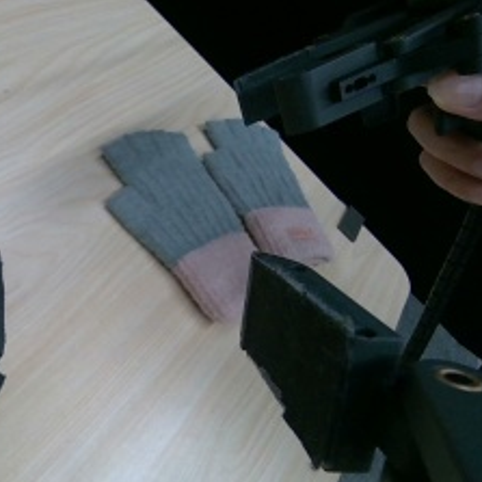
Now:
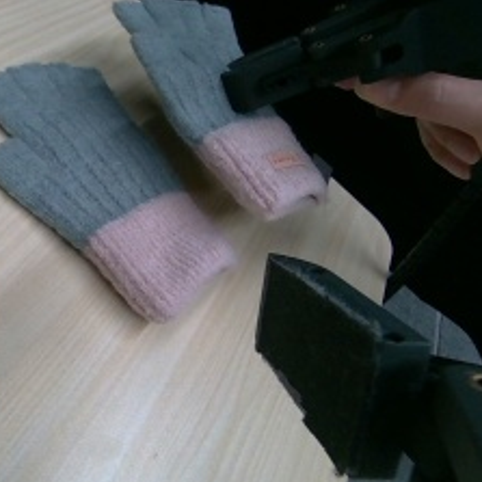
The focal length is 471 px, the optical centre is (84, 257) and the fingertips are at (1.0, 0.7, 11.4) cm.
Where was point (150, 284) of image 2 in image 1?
[218, 296]
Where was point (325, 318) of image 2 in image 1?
[303, 315]
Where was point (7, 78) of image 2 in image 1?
[124, 142]
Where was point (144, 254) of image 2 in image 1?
[215, 275]
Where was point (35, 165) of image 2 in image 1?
[142, 206]
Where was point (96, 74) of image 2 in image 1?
[183, 138]
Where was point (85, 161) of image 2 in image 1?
[176, 205]
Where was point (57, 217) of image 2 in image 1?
[156, 244]
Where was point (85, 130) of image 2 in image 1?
[176, 183]
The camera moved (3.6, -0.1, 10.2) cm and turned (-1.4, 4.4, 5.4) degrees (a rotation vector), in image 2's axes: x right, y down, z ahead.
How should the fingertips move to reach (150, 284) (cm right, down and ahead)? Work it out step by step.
Match in image 1: (218, 296)
Lens distortion: small, but there's too little parallax to triangulate reliably
Estimated depth ~ 21.1 cm
Right of the camera = (x - centre x) * depth / focal length = (150 - 84) * 21.1 / 471 = 3.0 cm
Down from the camera = (y - centre y) * depth / focal length = (284 - 257) * 21.1 / 471 = 1.2 cm
From the fingertips = (right, down, depth) - fingertips = (3.0, 1.2, 21.1) - (1.0, 0.7, 11.4) = (2.0, 0.5, 9.7) cm
Is that point where the fingertips would close? no
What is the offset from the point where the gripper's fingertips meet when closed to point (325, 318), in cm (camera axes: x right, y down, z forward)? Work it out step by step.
Match in image 1: (303, 315)
Lens distortion: too large to triangulate
Estimated depth ~ 7.9 cm
Right of the camera = (x - centre x) * depth / focal length = (325 - 84) * 7.9 / 471 = 4.0 cm
Down from the camera = (y - centre y) * depth / focal length = (318 - 257) * 7.9 / 471 = 1.0 cm
From the fingertips = (right, down, depth) - fingertips = (4.0, 1.0, 7.9) - (1.0, 0.7, 11.4) = (3.0, 0.3, -3.5) cm
Is that point where the fingertips would close? maybe
